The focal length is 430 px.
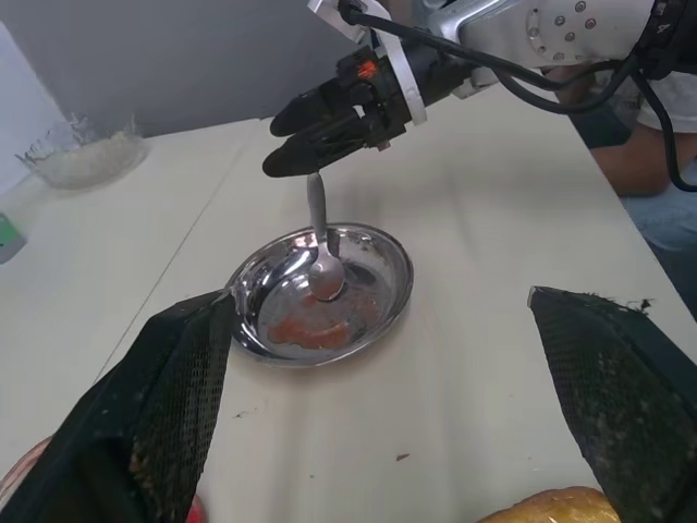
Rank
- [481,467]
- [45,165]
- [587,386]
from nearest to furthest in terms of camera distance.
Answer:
[587,386] < [481,467] < [45,165]

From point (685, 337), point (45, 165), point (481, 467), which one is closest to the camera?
point (481, 467)

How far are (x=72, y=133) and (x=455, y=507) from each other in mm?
768

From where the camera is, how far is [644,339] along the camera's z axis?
0.066 meters

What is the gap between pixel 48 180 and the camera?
1.940 feet

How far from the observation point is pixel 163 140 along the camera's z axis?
2.290 ft

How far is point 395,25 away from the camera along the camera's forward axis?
0.809 feet

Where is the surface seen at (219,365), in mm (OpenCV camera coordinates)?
(-26, 20, 89)

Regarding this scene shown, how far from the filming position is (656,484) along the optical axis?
0.203ft

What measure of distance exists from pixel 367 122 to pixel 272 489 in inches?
8.61

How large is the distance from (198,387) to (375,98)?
230 millimetres

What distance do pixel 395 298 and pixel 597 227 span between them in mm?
164

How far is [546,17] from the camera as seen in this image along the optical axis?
0.244m

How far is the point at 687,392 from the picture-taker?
5.7 centimetres

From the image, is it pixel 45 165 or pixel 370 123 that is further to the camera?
pixel 45 165

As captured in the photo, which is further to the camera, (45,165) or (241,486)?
(45,165)

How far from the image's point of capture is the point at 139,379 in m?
0.062

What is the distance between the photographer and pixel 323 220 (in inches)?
13.12

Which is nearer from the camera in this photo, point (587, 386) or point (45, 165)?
point (587, 386)

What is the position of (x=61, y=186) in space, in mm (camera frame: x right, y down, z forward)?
(-405, -114, 602)

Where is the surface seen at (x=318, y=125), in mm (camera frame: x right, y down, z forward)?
(-18, -90, 272)

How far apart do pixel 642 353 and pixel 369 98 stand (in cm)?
23.4

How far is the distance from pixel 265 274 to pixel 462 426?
18.2cm
